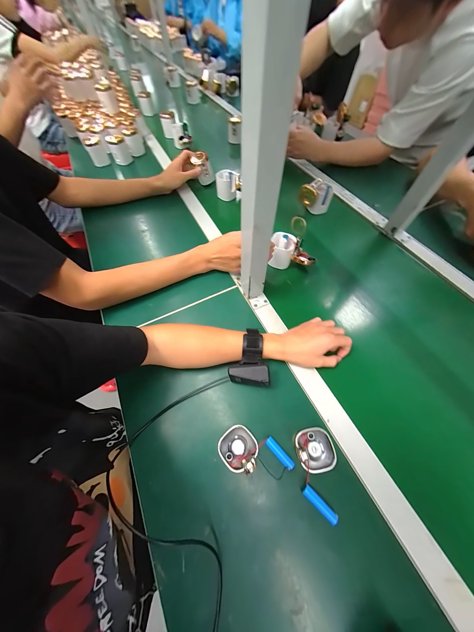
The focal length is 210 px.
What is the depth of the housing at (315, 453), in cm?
31.3
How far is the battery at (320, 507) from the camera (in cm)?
28.2
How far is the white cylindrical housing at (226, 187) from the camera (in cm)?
63.6
